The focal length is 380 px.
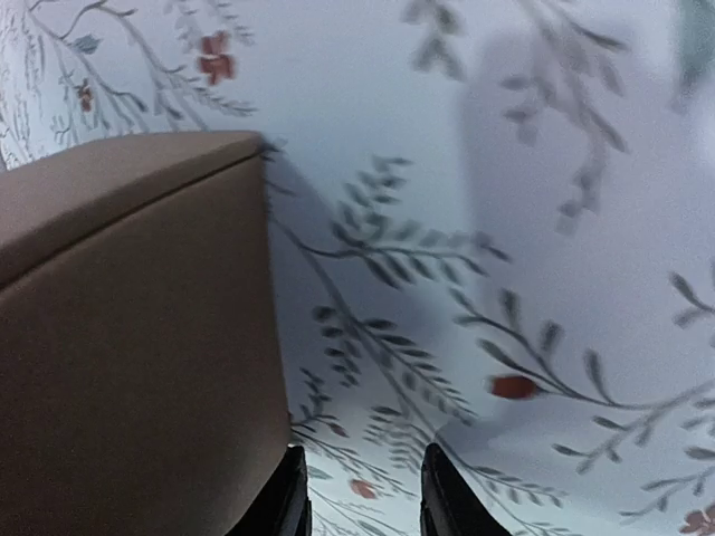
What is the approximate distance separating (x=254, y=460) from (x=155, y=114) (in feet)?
0.357

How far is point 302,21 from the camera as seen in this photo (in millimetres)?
65

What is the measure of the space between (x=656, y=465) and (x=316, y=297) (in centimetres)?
9.5

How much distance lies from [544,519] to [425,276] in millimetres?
85

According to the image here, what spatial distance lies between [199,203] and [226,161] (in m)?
0.011

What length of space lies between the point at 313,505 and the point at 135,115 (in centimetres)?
17.5

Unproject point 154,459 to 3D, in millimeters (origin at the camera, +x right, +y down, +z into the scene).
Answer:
(-41, 39, 63)

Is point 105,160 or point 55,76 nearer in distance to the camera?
point 105,160

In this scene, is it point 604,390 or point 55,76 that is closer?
point 604,390

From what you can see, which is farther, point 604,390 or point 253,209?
point 253,209

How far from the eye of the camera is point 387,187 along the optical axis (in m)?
0.071

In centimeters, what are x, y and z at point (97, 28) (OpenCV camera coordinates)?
(-9.6, -8.7, 9.8)

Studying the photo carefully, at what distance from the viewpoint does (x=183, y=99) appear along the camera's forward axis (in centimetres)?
8.9

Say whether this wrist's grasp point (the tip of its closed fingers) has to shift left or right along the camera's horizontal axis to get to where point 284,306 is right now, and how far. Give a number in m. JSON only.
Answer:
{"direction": "left", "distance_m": 0.021}

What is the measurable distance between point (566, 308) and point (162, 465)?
0.086 metres

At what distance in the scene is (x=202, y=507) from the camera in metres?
0.078

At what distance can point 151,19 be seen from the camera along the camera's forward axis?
0.084 meters

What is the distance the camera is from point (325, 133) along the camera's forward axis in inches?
2.87

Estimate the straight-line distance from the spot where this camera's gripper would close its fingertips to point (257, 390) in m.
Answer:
0.035

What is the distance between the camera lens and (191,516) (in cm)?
7.3

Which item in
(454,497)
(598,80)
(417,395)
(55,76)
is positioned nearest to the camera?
(598,80)

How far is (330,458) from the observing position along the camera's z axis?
0.406ft

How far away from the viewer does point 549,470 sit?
0.258 feet

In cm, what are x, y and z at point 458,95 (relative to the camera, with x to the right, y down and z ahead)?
(1.6, -2.8, 5.7)

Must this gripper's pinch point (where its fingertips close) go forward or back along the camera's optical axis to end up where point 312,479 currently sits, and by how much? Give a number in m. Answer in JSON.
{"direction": "forward", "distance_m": 0.046}

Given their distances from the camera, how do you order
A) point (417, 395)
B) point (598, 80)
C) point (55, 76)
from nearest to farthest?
point (598, 80) < point (417, 395) < point (55, 76)

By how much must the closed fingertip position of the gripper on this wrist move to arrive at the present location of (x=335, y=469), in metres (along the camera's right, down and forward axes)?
(-0.010, 0.022, 0.033)
